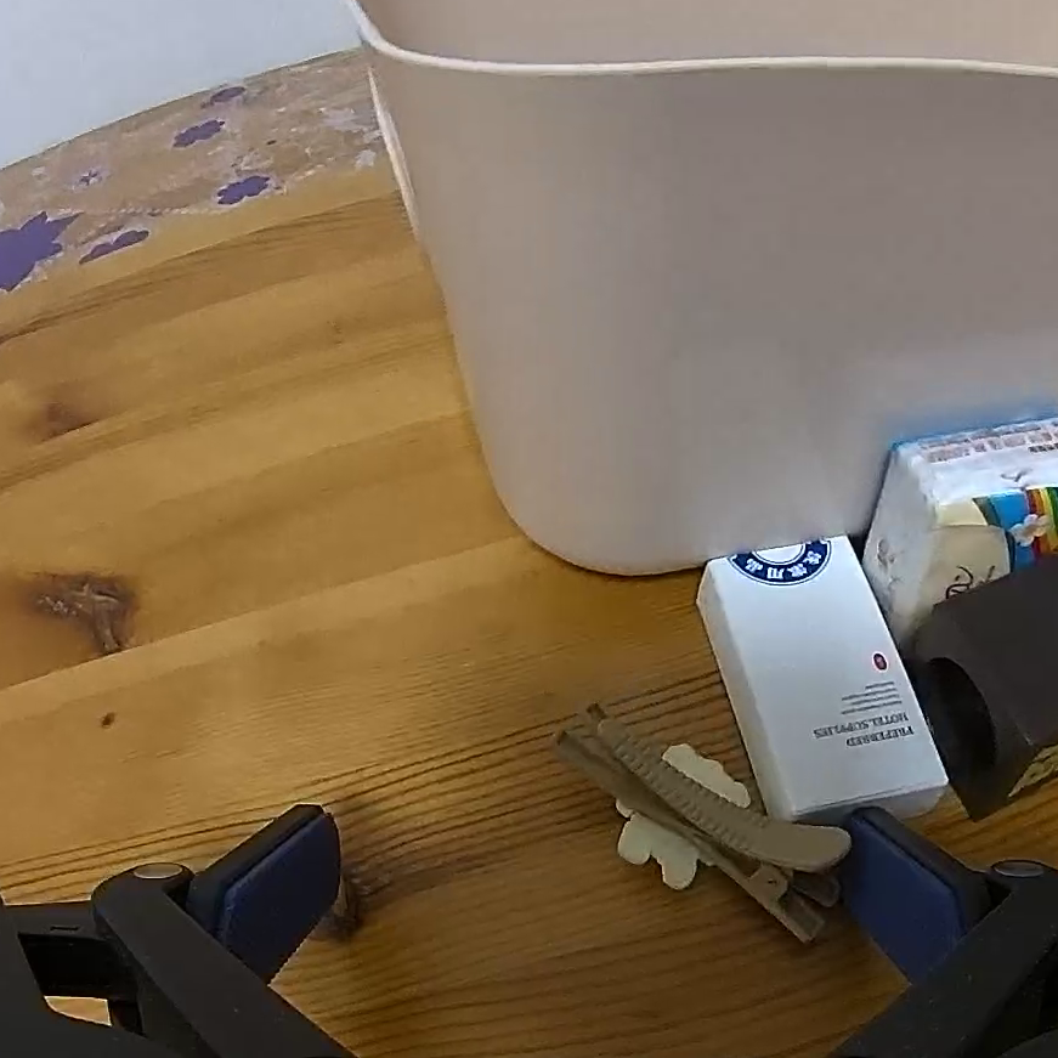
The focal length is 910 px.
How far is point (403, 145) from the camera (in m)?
0.126
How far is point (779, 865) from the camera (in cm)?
14.2
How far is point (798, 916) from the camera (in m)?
0.148
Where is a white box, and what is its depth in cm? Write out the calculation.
Location: (813, 675)
Edge pixels: (735, 713), (900, 658)
Size in pixels = √((900 - 735)² + (713 - 658)²) = 174 px
Physical size ≈ 3.4 cm
Distance = focal length · physical size / size in pixels = 910 · 3.4 / 174 = 17.8 cm
